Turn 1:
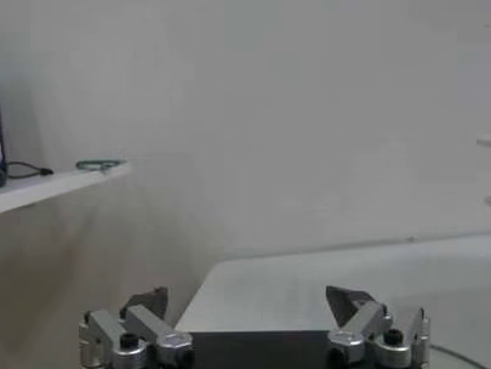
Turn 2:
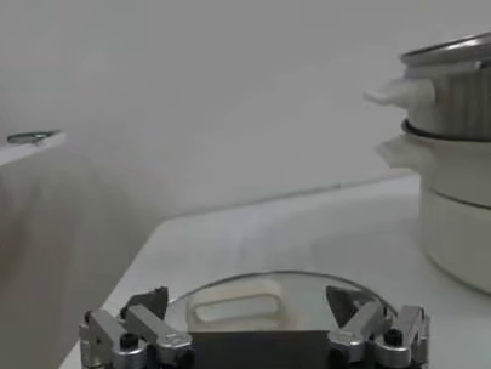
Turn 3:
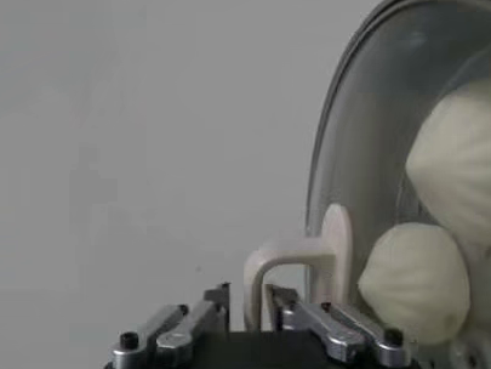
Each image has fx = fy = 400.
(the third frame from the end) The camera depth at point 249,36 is 0.69 m.
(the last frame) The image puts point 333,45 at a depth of 0.51 m.
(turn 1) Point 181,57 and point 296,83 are 0.21 m apart.
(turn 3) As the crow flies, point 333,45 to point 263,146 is 0.15 m.
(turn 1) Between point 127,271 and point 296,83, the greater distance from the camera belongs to point 127,271.
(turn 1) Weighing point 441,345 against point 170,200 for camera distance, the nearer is point 441,345.
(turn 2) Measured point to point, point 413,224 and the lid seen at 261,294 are 0.30 m apart.
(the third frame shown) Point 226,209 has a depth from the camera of 0.51 m.
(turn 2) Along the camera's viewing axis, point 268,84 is 0.71 m out.
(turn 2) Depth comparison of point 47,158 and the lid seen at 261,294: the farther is point 47,158.
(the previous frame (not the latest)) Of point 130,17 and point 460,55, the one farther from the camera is point 130,17.
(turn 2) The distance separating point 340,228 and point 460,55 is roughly 0.30 m.
